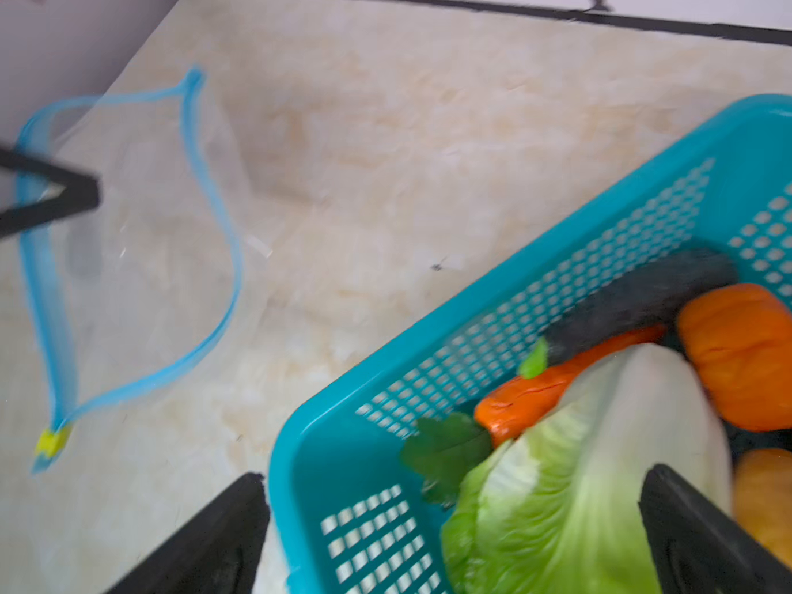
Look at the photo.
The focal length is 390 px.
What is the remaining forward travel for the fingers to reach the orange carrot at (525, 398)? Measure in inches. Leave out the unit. 5.1
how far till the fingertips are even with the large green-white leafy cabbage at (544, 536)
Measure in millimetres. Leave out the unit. 52
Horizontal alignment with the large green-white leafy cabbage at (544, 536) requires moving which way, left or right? right
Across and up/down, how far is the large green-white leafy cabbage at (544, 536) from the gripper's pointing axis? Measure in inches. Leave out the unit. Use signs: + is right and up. [1.8, -4.2]
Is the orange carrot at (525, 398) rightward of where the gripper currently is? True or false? true
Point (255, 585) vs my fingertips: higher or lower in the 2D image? lower
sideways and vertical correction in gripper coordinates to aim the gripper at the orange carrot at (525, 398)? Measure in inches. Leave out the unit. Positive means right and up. [1.9, -3.9]
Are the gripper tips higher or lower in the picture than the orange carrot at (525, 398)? lower
